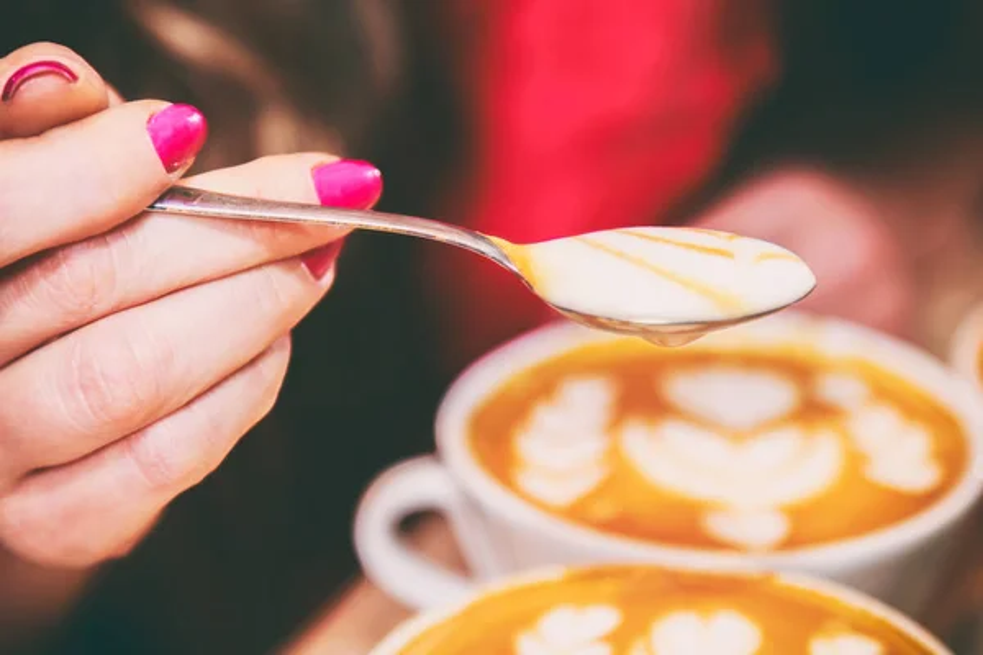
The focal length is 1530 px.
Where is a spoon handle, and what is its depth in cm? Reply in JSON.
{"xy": [321, 216], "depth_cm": 23.3}
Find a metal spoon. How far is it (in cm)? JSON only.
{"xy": [587, 266], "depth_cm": 24.7}
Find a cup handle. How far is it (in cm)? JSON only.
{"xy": [400, 555], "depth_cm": 29.7}
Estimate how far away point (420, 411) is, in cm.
40.7
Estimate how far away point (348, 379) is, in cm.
37.8
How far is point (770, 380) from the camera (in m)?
0.34
